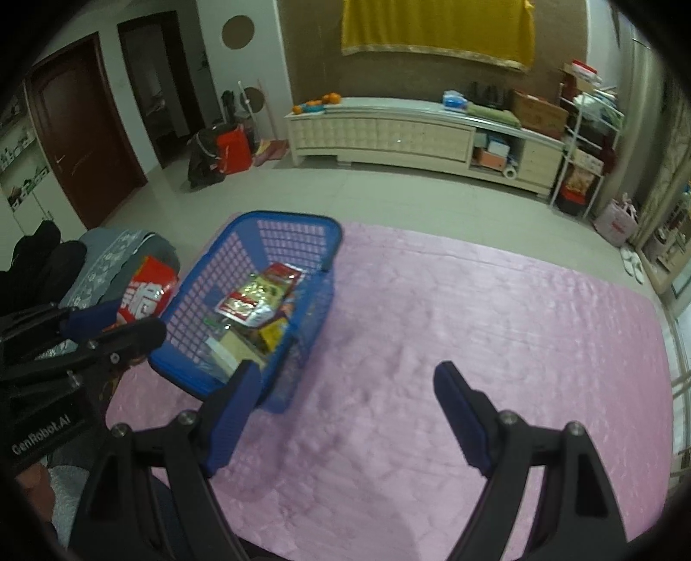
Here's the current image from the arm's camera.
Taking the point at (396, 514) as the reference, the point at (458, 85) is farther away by 36.5 in.
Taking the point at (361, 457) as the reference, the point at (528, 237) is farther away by 31.5 in.
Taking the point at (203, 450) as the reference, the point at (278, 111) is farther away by 59.8 in.
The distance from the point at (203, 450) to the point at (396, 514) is 11.0 in.
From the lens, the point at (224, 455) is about 2.7 in away.
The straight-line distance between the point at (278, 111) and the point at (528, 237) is 72.7 in.
